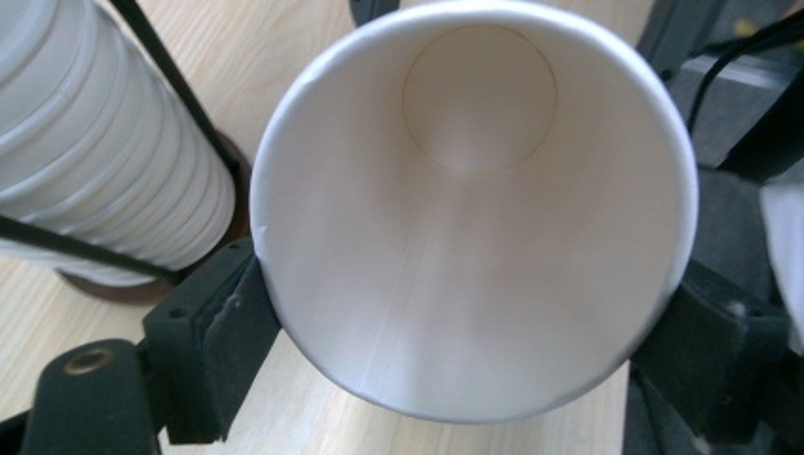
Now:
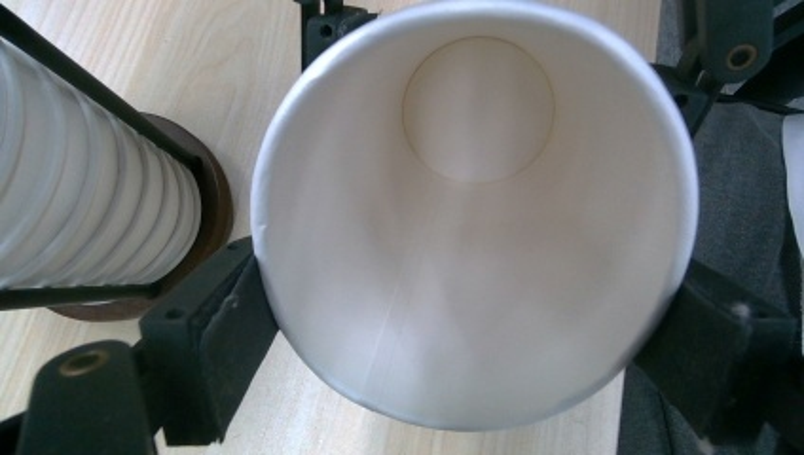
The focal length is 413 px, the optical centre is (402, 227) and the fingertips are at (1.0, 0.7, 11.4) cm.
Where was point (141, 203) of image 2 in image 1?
[188, 187]
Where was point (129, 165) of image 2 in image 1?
[186, 153]
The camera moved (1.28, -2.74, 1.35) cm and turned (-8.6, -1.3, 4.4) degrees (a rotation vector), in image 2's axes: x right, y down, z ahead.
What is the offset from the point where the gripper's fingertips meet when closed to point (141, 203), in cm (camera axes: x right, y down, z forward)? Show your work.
In image 1: (188, 187)
Lens distortion: small
Without the rotation = (188, 187) rotated by (8.6, 1.3, -4.4) degrees = (190, 141)
Parallax in y = 141 − 203 = -62 px
Pixels from centre = 141 − 227 = -86 px
Depth = (focal length × move down − pixels from centre × move ahead) ÷ parallax = (413 × (-2.74) − (-86) × 1.35) ÷ (-62) = (-1131.62 − (-116.1)) ÷ (-62) = -1015.52 ÷ (-62) = 16.4 cm
Right of the camera = (x − centre x) × depth ÷ focal length = (141 − 402) × 16.4 ÷ 413 = -10.4 cm
Down from the camera = (y − centre y) × depth ÷ focal length = (203 − 227) × 16.4 ÷ 413 = -1.0 cm
From the fingertips = (right, down, depth) − fingertips = (-10.4, -1.0, 16.4) − (1.0, 0.7, 11.4) = (-11.4, -1.7, 5.0) cm
Between the fingers? no
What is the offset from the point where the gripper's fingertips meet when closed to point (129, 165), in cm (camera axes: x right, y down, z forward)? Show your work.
In image 1: (186, 153)
Lens distortion: small
Without the rotation = (186, 153) rotated by (8.6, 1.3, -4.4) degrees = (183, 105)
Parallax in y = 105 − 165 = -60 px
Pixels from centre = 105 − 227 = -122 px
Depth = (focal length × move down − pixels from centre × move ahead) ÷ parallax = (413 × (-2.74) − (-122) × 1.35) ÷ (-60) = (-1131.62 − (-164.7)) ÷ (-60) = -966.92 ÷ (-60) = 16.1 cm
Right of the camera = (x − centre x) × depth ÷ focal length = (129 − 402) × 16.1 ÷ 413 = -10.6 cm
Down from the camera = (y − centre y) × depth ÷ focal length = (165 − 227) × 16.1 ÷ 413 = -2.4 cm
From the fingertips = (right, down, depth) − fingertips = (-10.6, -2.4, 16.1) − (1.0, 0.7, 11.4) = (-11.6, -3.1, 4.7) cm
Between the fingers? no
